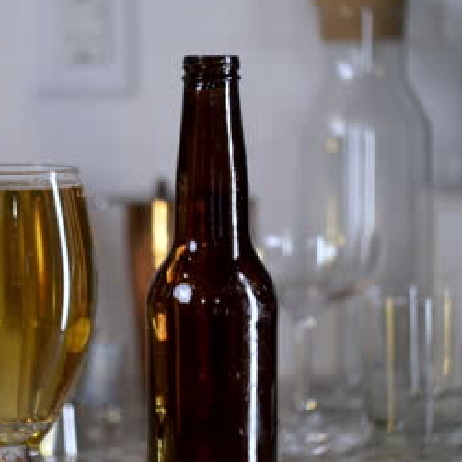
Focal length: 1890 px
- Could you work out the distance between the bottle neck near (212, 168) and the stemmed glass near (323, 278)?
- 24.6 centimetres
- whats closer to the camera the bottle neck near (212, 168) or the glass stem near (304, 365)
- the bottle neck
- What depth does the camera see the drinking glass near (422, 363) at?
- 100.3 centimetres
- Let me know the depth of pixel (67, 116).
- 120.2 centimetres
